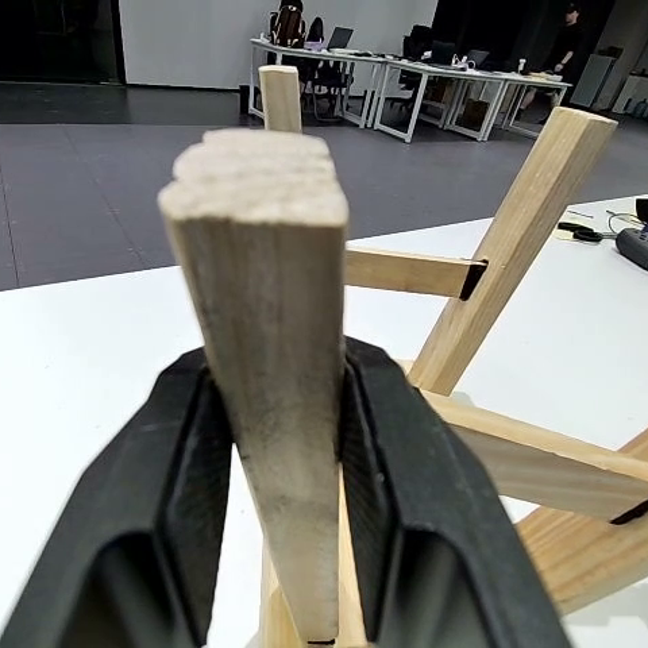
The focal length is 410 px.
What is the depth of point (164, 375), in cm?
7.4
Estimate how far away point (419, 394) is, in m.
0.069
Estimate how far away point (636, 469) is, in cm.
13.5
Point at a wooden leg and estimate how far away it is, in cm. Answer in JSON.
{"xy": [567, 149], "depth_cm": 19.4}
